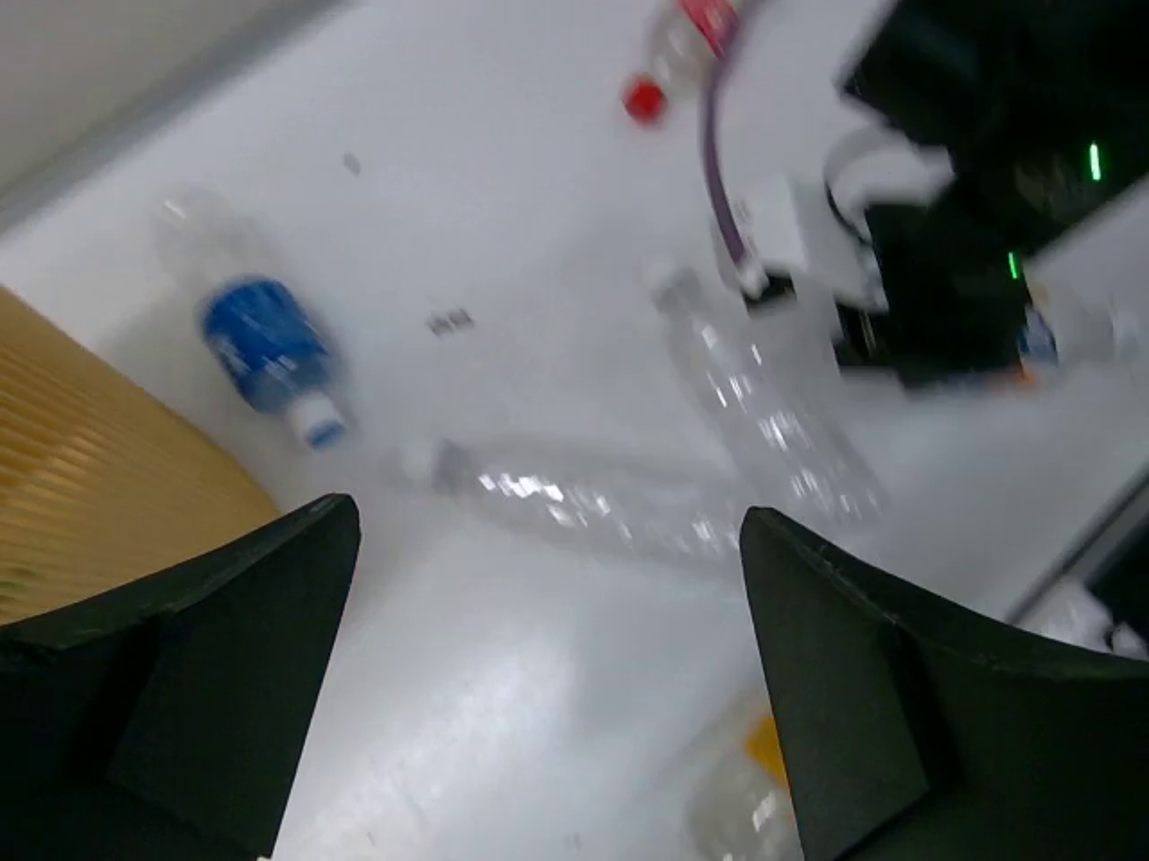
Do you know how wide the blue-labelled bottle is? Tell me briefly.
6.1 cm
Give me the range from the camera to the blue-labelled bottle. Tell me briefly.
Estimated at 44.2 cm.
